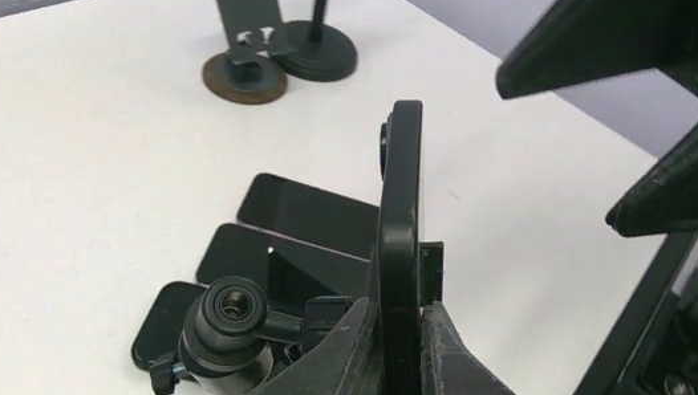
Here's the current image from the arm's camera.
<question>In three-dimensional space, how far apart are the spot at pixel 646,123 and the spot at pixel 522,285?</question>
<answer>14.9 inches</answer>
<question>Tell me how far into the scene the spot at pixel 60,61 sits, measured from the camera.</question>
<answer>25.4 inches</answer>
<question>Does the gap between the lens and the spot at pixel 178,349 exceed 10 inches? (Y/N)</question>
<answer>Y</answer>
<question>Depth to the spot at pixel 522,285, please.</question>
<answer>21.4 inches</answer>
<question>Judging from the image, how far is the spot at pixel 60,61 from the spot at pixel 254,243?</question>
<answer>12.2 inches</answer>
<question>Estimate how far from the lens the spot at pixel 425,84 is.</question>
<answer>29.8 inches</answer>
<question>How much is the distance from the spot at pixel 353,102 to the spot at pixel 178,349?</question>
<answer>14.9 inches</answer>
<question>Could you estimate how far the spot at pixel 254,243 is from the camera?</question>
<answer>20.2 inches</answer>
